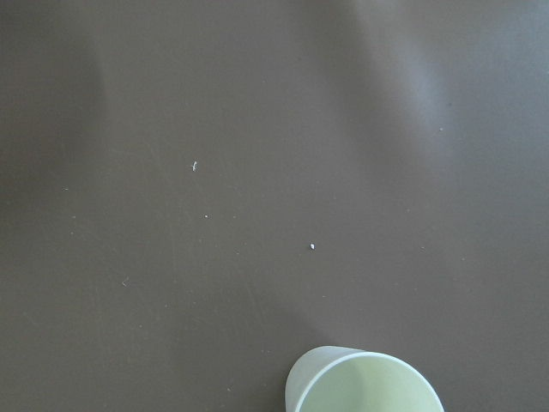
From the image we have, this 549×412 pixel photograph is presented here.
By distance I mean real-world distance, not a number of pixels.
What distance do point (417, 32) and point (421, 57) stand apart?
22 millimetres

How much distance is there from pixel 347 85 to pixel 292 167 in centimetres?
8.1

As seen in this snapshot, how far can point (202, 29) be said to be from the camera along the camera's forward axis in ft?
0.992

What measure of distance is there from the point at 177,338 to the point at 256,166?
0.422ft

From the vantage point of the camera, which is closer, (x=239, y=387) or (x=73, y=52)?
(x=239, y=387)

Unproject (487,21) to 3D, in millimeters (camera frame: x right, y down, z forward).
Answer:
(181, -159, 337)

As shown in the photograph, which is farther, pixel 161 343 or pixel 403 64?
pixel 403 64

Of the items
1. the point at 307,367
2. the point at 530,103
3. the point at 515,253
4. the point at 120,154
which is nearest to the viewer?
the point at 307,367

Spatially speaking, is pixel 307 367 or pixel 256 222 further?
pixel 256 222

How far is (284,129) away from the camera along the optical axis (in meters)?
0.296

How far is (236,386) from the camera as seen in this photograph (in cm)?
26.0

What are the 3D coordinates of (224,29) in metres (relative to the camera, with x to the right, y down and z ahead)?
(-0.039, -0.137, 0.305)

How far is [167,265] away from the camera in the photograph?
0.880ft

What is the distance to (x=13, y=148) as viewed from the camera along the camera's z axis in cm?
26.9

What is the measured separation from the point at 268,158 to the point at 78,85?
0.144 m

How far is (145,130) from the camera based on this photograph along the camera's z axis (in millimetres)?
283

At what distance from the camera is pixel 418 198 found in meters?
0.300

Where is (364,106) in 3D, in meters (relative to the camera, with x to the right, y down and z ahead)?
(0.069, -0.078, 0.308)

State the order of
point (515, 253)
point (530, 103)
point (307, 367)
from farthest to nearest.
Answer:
point (530, 103)
point (515, 253)
point (307, 367)

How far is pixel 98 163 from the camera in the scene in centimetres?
27.5

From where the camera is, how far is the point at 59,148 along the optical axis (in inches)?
10.75

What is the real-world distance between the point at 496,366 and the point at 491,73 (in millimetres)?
229

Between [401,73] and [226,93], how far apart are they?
5.49 inches
